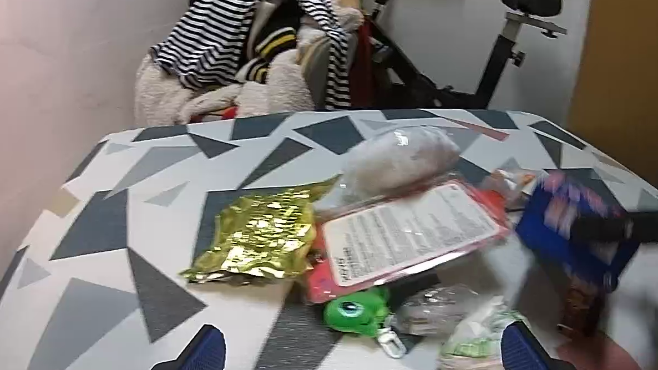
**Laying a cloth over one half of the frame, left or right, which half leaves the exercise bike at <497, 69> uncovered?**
left

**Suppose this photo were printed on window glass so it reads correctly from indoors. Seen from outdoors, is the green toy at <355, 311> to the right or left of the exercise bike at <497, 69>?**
right

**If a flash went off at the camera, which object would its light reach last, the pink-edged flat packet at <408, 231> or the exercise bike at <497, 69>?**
the exercise bike

